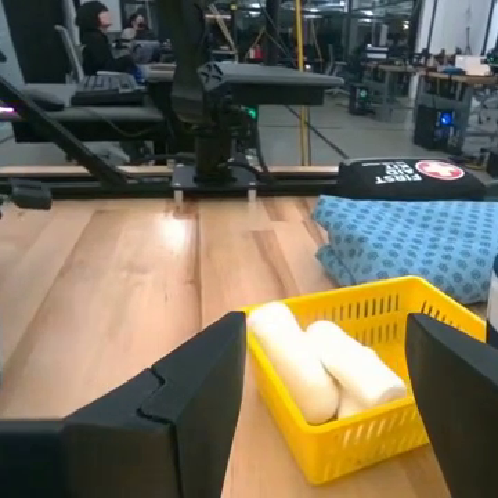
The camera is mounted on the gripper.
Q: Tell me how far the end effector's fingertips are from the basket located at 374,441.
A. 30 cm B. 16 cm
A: B.
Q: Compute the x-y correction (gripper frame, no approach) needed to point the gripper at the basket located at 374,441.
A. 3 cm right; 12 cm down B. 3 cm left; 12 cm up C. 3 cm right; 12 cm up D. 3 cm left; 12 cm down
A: A.
